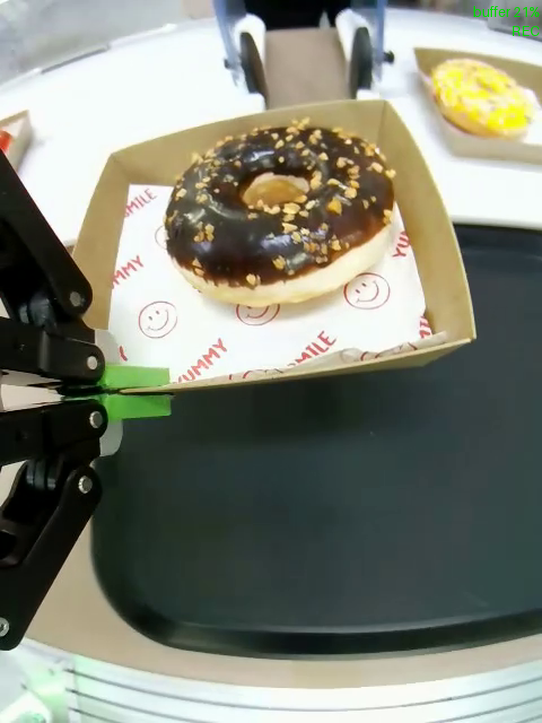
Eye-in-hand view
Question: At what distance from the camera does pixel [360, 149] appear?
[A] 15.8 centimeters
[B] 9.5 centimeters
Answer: [A] 15.8 centimeters

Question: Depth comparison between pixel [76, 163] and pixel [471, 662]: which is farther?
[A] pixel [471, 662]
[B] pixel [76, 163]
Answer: [B] pixel [76, 163]

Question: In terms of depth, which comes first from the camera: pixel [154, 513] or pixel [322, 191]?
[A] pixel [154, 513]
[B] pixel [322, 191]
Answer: [B] pixel [322, 191]

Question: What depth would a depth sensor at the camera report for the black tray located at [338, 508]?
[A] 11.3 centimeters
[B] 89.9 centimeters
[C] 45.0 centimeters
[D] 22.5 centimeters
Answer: [D] 22.5 centimeters

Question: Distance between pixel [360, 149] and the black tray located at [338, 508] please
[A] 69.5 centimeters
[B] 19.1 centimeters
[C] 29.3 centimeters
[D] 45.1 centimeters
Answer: [B] 19.1 centimeters

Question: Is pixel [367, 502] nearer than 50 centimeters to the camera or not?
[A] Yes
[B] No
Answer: [A] Yes

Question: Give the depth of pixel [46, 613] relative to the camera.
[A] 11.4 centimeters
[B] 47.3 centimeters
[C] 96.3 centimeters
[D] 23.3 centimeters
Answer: [D] 23.3 centimeters

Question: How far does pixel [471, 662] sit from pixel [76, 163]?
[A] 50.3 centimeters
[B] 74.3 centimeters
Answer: [A] 50.3 centimeters

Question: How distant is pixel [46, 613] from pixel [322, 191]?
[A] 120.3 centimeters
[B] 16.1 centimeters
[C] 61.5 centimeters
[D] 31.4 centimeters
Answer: [D] 31.4 centimeters

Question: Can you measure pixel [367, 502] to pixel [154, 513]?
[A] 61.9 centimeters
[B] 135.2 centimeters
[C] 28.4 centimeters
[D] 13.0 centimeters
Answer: [D] 13.0 centimeters

